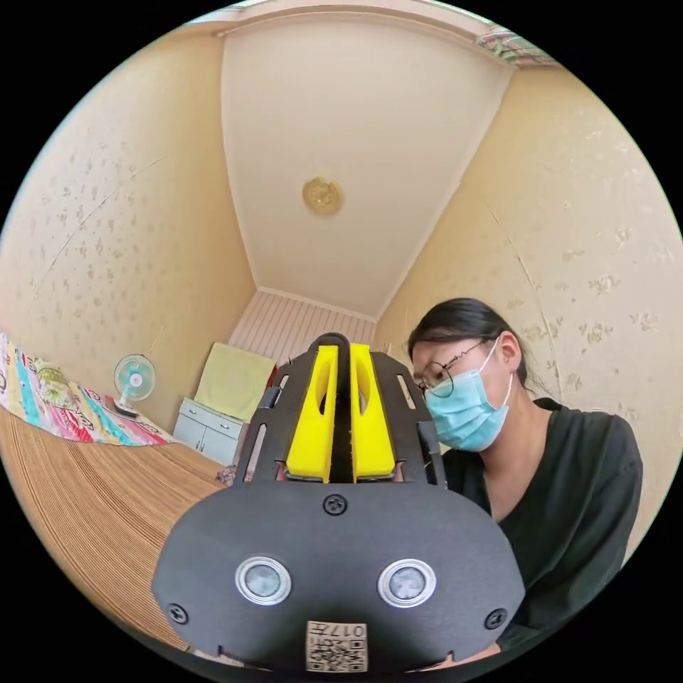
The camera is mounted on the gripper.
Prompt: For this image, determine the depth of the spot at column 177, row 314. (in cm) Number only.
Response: 181

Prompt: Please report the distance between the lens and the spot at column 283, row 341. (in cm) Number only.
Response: 327

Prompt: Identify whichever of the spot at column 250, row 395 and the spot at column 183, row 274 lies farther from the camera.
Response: spot at column 250, row 395

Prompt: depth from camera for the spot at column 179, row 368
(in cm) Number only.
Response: 201

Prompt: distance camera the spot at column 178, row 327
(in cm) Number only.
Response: 186

